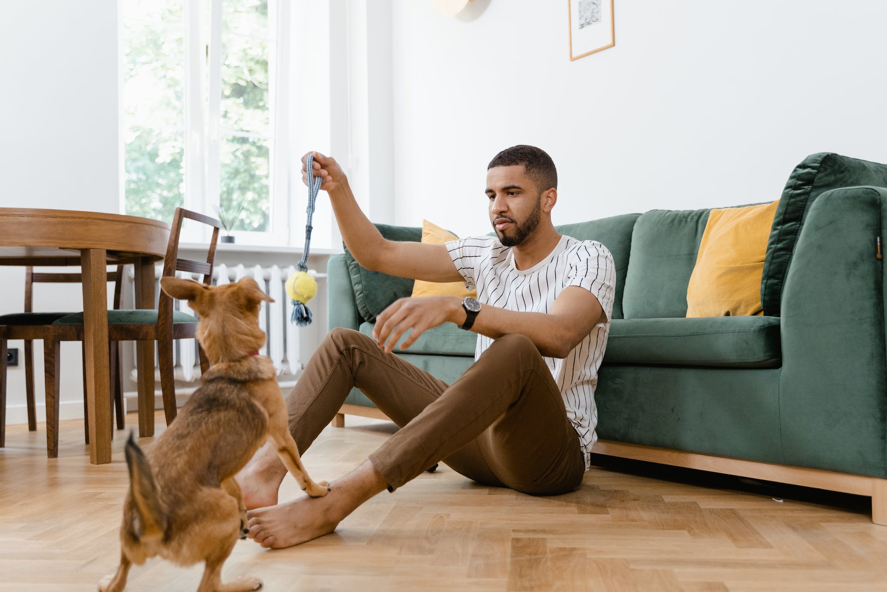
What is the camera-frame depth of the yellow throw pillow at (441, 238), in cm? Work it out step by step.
Opposite edges: (424, 219), (424, 296)
True span across the view ≈ 33.2 cm
Span in pixels = 296 − 219 = 77 px
Focal length ≈ 710 px
Distance from the camera = focal length × true span ÷ span in pixels = 710 × 33.2 ÷ 77 = 306.1 cm
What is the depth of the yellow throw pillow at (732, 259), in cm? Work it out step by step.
Opposite edges: (778, 200), (686, 317)
True span across the view ≈ 45.0 cm
Span in pixels = √((778 − 686)² + (317 − 200)²) = 149 px
Distance from the camera = focal length × true span ÷ span in pixels = 710 × 45.0 ÷ 149 = 214.4 cm
